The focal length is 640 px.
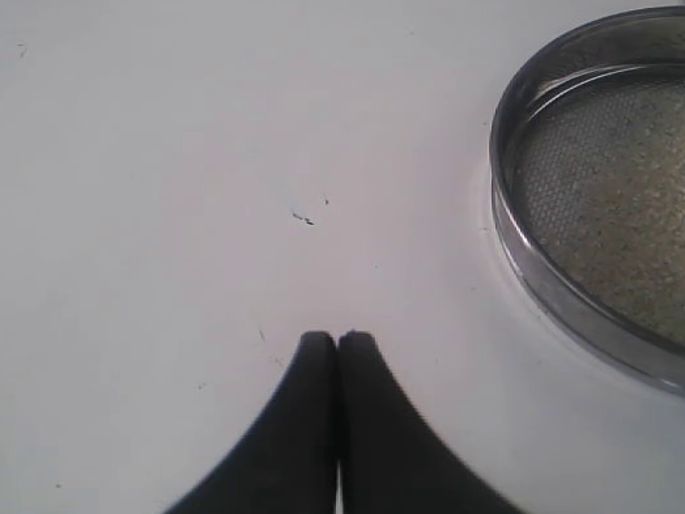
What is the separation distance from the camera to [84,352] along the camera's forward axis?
0.313 metres

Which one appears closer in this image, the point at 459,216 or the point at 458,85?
the point at 459,216

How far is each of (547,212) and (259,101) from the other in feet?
0.612

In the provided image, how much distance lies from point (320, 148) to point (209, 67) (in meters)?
0.110

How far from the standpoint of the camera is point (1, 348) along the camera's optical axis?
0.318 meters

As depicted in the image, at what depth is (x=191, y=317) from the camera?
31.8 cm

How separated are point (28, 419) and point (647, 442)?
26.6cm

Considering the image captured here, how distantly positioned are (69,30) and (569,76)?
346 mm

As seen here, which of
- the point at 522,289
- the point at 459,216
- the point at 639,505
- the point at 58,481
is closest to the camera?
the point at 639,505

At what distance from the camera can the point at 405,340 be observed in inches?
11.91

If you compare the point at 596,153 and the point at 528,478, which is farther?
the point at 596,153

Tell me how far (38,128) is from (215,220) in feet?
0.480

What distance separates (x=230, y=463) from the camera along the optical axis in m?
0.077

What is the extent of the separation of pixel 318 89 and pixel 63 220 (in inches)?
6.68

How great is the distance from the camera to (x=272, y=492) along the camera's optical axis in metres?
0.071

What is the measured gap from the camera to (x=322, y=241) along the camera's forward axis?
0.336 metres

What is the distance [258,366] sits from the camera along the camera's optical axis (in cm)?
30.1

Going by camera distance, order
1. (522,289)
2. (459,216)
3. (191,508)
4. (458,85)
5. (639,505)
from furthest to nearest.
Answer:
(458,85) > (459,216) > (522,289) > (639,505) > (191,508)

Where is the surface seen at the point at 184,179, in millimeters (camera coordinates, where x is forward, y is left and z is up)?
(367, 91, 44)

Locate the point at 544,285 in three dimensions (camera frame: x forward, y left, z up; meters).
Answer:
(0.285, -0.088, -0.012)

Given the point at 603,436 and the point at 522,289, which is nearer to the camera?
the point at 603,436

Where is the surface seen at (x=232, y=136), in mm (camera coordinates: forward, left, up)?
(383, 67, 73)

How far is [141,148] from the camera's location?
1.259 ft
